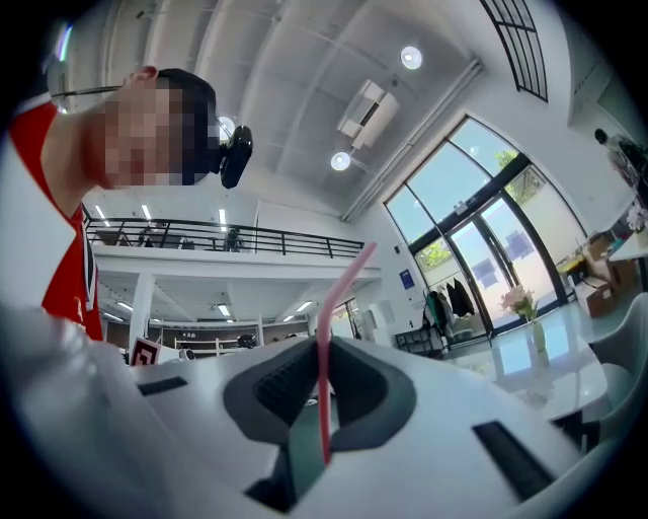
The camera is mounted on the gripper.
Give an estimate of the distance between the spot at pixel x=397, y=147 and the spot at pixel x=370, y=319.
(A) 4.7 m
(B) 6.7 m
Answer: (A) 4.7 m
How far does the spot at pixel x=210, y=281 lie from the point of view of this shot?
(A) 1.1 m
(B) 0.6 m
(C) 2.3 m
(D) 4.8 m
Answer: (C) 2.3 m
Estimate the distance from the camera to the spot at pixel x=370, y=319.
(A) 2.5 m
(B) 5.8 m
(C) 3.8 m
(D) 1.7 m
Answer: (C) 3.8 m
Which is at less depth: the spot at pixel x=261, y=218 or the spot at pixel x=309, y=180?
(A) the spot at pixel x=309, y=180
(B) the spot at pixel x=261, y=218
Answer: (B) the spot at pixel x=261, y=218
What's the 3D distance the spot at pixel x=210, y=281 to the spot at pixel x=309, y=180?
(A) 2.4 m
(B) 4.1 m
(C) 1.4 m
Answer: (B) 4.1 m
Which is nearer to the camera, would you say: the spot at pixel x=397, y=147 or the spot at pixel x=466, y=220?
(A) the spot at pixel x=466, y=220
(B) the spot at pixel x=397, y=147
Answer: (A) the spot at pixel x=466, y=220
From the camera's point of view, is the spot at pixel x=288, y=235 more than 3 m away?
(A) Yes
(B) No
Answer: (A) Yes
